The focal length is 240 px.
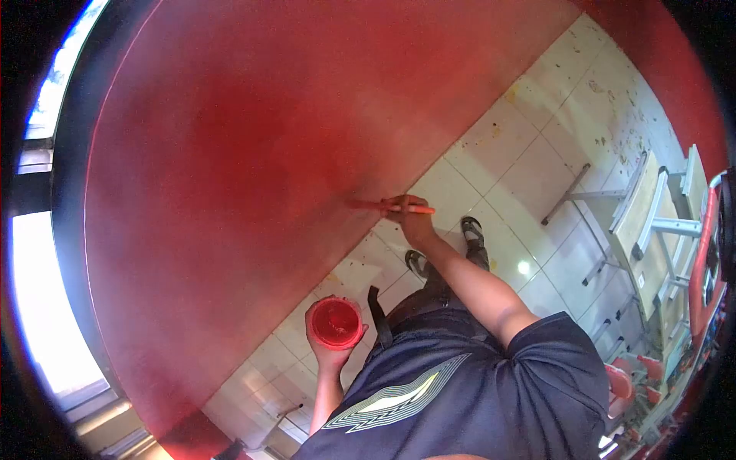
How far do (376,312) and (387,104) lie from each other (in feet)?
2.885

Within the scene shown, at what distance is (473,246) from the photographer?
1.253 meters

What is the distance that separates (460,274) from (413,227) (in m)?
0.131

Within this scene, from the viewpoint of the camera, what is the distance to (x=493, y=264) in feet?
4.071

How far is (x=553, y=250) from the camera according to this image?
3.757 ft

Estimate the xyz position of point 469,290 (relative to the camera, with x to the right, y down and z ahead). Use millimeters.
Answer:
(172, 116, 407)

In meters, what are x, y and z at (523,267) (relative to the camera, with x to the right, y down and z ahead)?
(0.877, 0.235, 1.205)

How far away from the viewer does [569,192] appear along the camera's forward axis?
1087 mm

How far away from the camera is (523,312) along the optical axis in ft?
1.095

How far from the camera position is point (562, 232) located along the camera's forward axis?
1124mm

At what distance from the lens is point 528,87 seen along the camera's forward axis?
110.2cm

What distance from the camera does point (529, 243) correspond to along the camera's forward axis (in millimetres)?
1180

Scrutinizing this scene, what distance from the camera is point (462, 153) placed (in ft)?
4.084

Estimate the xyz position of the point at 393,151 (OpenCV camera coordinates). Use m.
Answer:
(0.080, -0.371, 1.104)

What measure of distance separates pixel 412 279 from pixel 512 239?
0.645 metres
